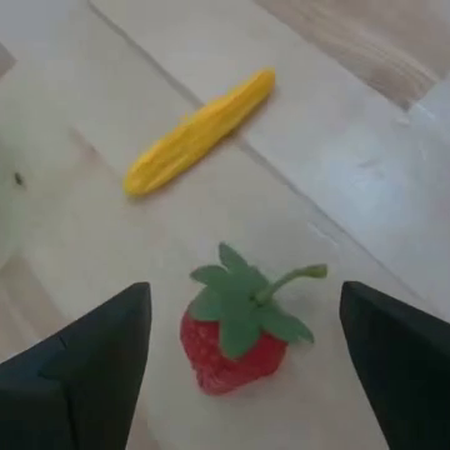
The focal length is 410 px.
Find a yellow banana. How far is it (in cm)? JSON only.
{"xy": [186, 144], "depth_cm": 15.0}
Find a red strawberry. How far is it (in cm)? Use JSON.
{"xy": [239, 331], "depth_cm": 10.8}
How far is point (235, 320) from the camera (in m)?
0.11
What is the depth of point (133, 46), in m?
0.17
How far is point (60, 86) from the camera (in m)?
0.18
